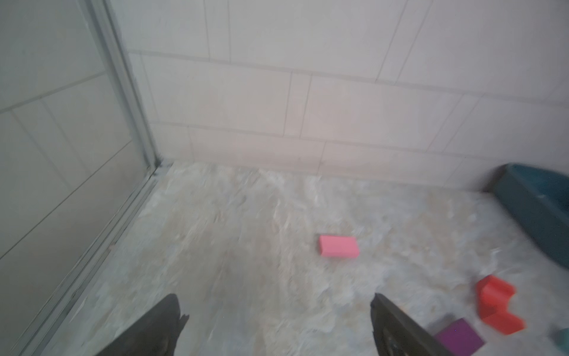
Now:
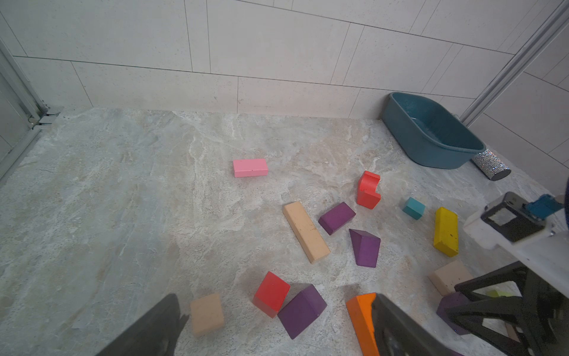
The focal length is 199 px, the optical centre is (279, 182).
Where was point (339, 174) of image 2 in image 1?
[447, 269]
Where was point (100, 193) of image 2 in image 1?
[195, 256]
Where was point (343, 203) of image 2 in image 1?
[462, 319]
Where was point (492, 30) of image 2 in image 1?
out of view
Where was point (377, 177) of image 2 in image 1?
[509, 288]
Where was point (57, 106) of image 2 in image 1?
[169, 158]
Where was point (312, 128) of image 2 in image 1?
[402, 199]
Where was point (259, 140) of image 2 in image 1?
[344, 209]
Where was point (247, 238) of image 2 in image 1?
[339, 348]
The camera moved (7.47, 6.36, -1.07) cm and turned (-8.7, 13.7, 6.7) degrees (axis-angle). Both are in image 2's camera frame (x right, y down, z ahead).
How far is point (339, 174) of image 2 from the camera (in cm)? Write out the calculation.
Match in image 1: (447, 269)
Lens distortion: small
With the camera's turn undone = (447, 269) rotated by (8.7, -13.7, -6.7) degrees = (379, 211)
Parallax in x = 379 - 339 = 40 px
Pixels from centre = 379 - 279 = 100 px
Depth = (focal length · move right - pixels from centre · move ahead) / parallax = (199 · 7.47 - 100 · (-1.07)) / 40 = (1486.53 - (-107)) / 40 = 1593.53 / 40 = 39.8 cm
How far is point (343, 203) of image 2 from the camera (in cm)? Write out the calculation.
Match in image 1: (462, 319)
Lens distortion: small, but non-square pixels can throw off triangulation
Depth ≈ 33.6 cm
